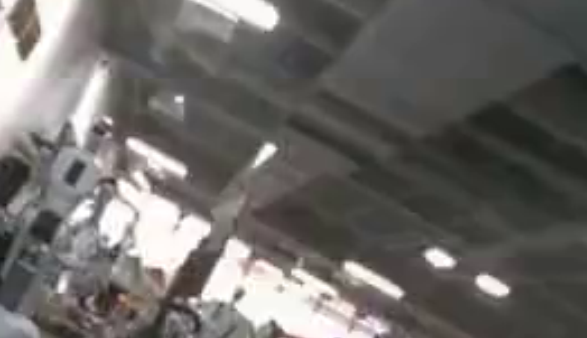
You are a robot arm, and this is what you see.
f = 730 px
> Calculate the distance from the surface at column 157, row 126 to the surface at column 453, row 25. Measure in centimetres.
~469.2 centimetres
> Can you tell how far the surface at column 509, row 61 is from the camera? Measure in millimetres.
~5033 millimetres
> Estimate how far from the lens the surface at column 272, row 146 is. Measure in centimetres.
~890.1 centimetres
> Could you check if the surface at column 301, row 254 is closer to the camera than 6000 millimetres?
No
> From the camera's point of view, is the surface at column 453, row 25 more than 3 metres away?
Yes
